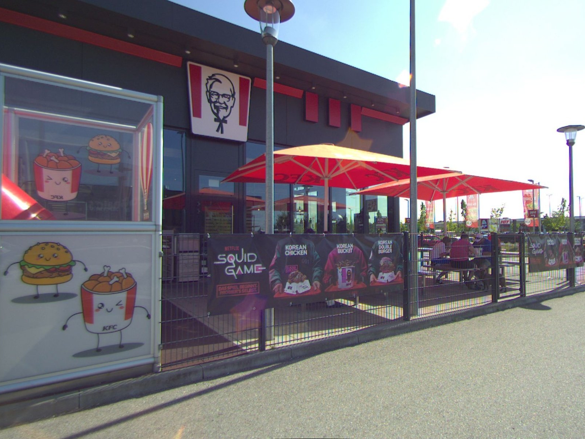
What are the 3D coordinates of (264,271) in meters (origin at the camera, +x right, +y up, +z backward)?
(-0.31, -0.56, -4.05)

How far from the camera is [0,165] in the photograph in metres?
3.79

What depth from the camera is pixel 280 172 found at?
9.17 meters

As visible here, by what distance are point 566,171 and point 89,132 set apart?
1096cm

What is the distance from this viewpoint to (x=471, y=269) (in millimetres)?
7947

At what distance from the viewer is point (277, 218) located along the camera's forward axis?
6474cm

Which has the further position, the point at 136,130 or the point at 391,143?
the point at 391,143

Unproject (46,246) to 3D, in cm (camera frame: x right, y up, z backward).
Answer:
(-203, -21, -312)

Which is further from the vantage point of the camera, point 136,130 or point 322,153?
point 322,153

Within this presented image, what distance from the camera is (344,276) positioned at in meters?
4.65

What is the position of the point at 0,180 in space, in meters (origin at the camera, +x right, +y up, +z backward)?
(-2.79, 0.36, -3.65)

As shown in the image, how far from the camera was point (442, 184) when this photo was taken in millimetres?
10124

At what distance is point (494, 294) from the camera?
654cm

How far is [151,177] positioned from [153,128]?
1.51 feet

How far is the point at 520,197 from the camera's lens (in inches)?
1345

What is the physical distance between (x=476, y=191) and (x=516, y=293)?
5063mm

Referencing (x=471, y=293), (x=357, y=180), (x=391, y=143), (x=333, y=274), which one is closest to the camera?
(x=333, y=274)

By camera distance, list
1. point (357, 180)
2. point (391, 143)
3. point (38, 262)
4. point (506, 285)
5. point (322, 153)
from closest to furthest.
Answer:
1. point (38, 262)
2. point (322, 153)
3. point (506, 285)
4. point (357, 180)
5. point (391, 143)

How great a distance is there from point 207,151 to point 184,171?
907mm

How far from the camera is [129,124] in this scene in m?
4.51

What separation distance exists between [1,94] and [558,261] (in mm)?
10192

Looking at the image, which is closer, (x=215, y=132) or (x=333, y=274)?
(x=333, y=274)

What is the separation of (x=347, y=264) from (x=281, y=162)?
14.6 ft
